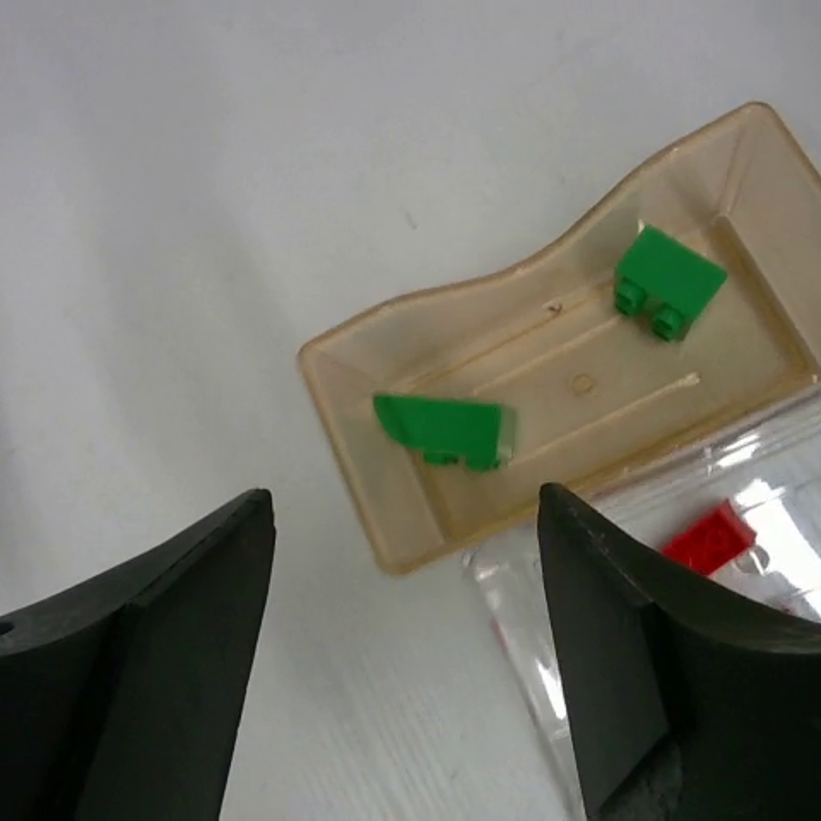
**Question:** Along the line the hand is pointing, how far ahead of the fingertips does the green lego seen at (662, 274) lie?
**Answer:** 95 millimeters

**Question:** On which side, left or right, of the fingers is the green lego seen at (662, 274)?
**Answer:** right

